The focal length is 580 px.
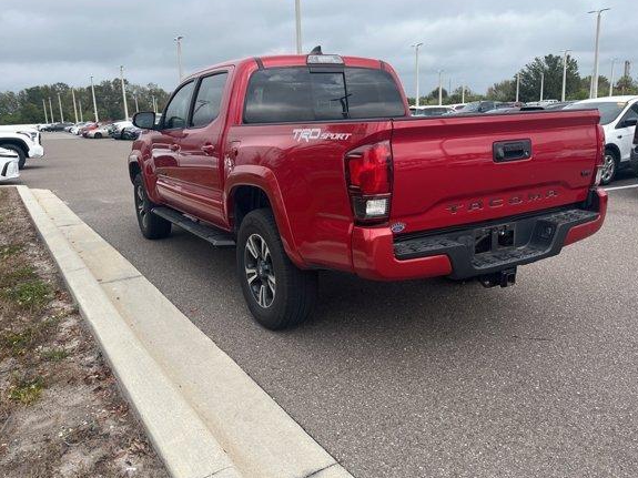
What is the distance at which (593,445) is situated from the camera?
2.70 m

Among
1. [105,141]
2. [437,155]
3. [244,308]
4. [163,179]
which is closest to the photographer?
[437,155]

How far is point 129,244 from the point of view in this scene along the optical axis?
7149 millimetres

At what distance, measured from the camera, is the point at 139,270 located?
5.97m

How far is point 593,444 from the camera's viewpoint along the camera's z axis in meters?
2.71

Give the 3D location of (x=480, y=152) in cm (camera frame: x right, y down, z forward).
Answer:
(94, -50, 333)

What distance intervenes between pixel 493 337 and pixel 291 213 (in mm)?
1622

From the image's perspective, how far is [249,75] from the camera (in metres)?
4.70

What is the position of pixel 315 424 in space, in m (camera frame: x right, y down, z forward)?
(-0.02, 0.94, 2.97)

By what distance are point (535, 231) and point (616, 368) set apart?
3.14 ft

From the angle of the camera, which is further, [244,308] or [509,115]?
[244,308]

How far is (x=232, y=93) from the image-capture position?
15.3 ft

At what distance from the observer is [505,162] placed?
3434 mm

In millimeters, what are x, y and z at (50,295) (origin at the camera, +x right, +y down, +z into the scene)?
(-2203, 464, 4829)

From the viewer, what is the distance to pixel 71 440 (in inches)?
111

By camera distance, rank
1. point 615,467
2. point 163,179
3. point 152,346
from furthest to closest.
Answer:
point 163,179 → point 152,346 → point 615,467

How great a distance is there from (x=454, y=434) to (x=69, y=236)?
586cm

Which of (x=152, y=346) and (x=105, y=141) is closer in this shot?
(x=152, y=346)

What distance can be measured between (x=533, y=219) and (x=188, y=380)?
239cm

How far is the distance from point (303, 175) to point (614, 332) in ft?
7.86

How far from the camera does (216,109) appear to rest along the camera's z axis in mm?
4897

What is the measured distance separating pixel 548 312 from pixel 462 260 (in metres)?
1.50

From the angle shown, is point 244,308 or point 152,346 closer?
point 152,346
